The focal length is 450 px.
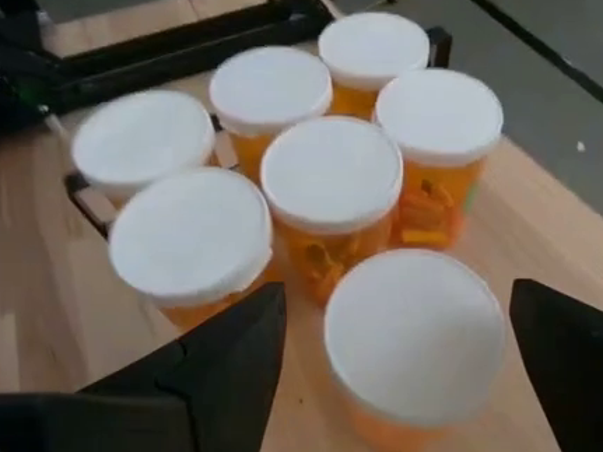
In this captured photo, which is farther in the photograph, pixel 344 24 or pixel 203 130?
pixel 344 24

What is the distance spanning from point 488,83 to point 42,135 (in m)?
1.621

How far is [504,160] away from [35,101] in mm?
457

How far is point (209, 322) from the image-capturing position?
0.083 m

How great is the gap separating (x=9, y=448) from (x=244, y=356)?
0.041 m

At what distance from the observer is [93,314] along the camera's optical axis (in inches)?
14.43

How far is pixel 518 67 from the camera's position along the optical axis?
1728 mm

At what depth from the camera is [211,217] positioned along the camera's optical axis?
13.6 cm

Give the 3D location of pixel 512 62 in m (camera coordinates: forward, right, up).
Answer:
(1.748, 0.861, 0.669)

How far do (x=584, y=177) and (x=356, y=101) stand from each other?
152.1cm

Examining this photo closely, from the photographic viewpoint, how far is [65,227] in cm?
41.9

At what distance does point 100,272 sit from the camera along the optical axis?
0.388 meters

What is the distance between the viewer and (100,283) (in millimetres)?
382

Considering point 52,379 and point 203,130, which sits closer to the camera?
point 203,130

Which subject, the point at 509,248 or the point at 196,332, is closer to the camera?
the point at 196,332

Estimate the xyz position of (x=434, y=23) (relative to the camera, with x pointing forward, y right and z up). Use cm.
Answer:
(194.0, 58.8, 90.0)

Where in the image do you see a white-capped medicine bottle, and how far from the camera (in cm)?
(413, 344), 10.7 cm

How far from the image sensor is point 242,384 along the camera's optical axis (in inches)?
3.06
